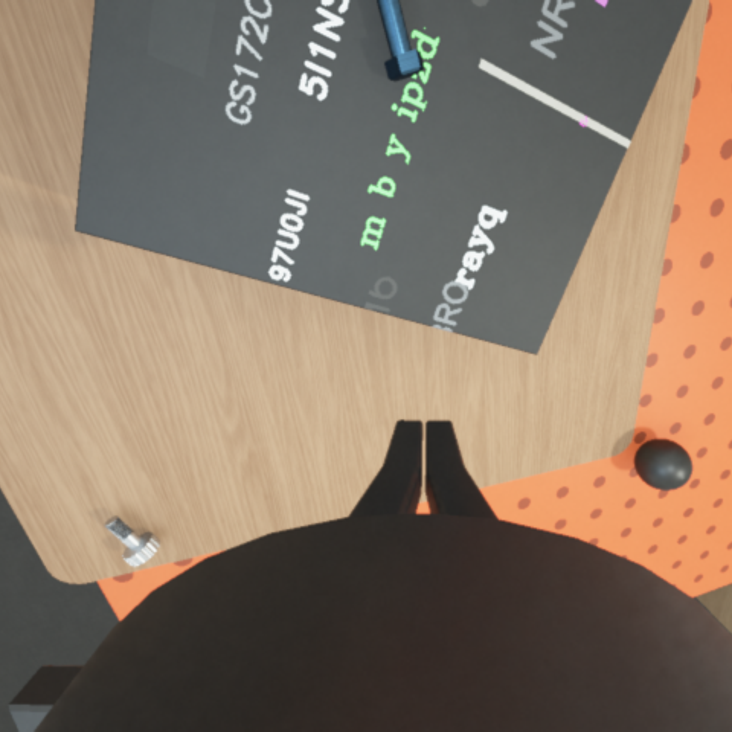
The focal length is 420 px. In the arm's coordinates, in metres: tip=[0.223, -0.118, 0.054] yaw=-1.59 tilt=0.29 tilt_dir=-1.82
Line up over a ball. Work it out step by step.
Ball: pixel (664, 464)
Spot straight below the gripper: (362, 318)
Gap right in the image: about 0.227 m
Gap up in the image: about -0.127 m
Image right, in the arm's axes = (cos(yaw), sin(yaw)) = (cos(-1.59), sin(-1.59)) = (-0.019, -1.000)
Image up, in the arm's axes = (-sin(yaw), cos(yaw)) = (1.000, -0.019)
Move = gap right * image right + gap up * image up = 0.227 * (-0.019, -1.000) + (-0.127) * (1.000, -0.019) = (-0.131, -0.225) m
Target = tip + move = (0.223, -0.118) + (-0.131, -0.225) = (0.092, -0.343) m
Length of the move = sqrt((-0.131)^2 + (-0.225)^2) = 0.260 m
Lined up to begin with (within 0.02 m)? 0.260 >= 0.02, so no
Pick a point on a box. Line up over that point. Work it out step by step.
Box: pixel (366, 154)
Spot straight below the gripper: (362, 318)
Gap right in the image: about -0.004 m
Gap up in the image: about 0.086 m
Image right, in the arm's axes = (cos(yaw), sin(yaw)) = (cos(-1.59), sin(-1.59)) = (-0.019, -1.000)
Image up, in the arm's axes = (-sin(yaw), cos(yaw)) = (1.000, -0.019)
Move = gap right * image right + gap up * image up = -0.004 * (-0.019, -1.000) + 0.086 * (1.000, -0.019) = (0.086, 0.002) m
Target = tip + move = (0.223, -0.118) + (0.086, 0.002) = (0.309, -0.116) m
Length of the move = sqrt(0.086^2 + 0.002^2) = 0.086 m
Lined up to begin with (within 0.02 m)? 0.086 >= 0.02, so no
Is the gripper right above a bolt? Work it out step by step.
Bolt: pixel (134, 542)
Spot straight below the gripper: (362, 318)
Gap right in the image: about -0.149 m
Gap up in the image: about -0.127 m
Image right, in the arm's axes = (cos(yaw), sin(yaw)) = (cos(-1.59), sin(-1.59)) = (-0.019, -1.000)
Image up, in the arm's axes = (-sin(yaw), cos(yaw)) = (1.000, -0.019)
Move = gap right * image right + gap up * image up = -0.149 * (-0.019, -1.000) + (-0.127) * (1.000, -0.019) = (-0.124, 0.151) m
Target = tip + move = (0.223, -0.118) + (-0.124, 0.151) = (0.099, 0.033) m
Length of the move = sqrt((-0.124)^2 + 0.151^2) = 0.195 m
Lined up (within 0.02 m)? 0.195 >= 0.02, so no
